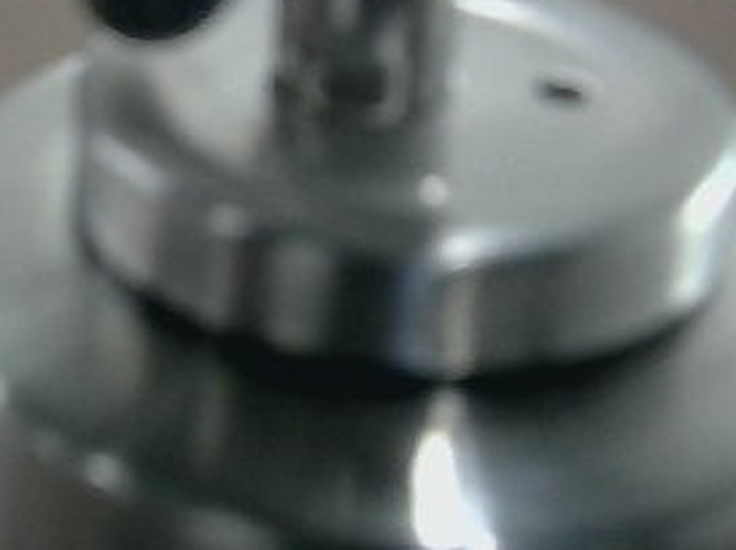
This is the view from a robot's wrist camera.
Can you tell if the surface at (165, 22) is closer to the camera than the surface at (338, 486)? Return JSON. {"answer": true}
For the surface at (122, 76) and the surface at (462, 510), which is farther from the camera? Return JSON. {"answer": "surface at (122, 76)"}
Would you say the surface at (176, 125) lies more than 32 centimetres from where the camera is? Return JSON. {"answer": false}
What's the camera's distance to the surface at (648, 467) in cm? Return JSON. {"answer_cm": 15.5}
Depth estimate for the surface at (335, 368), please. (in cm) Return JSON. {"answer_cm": 14.6}
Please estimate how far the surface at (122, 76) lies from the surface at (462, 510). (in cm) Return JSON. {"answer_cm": 7.1}
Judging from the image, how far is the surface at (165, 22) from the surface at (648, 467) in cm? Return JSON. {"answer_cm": 7.9}
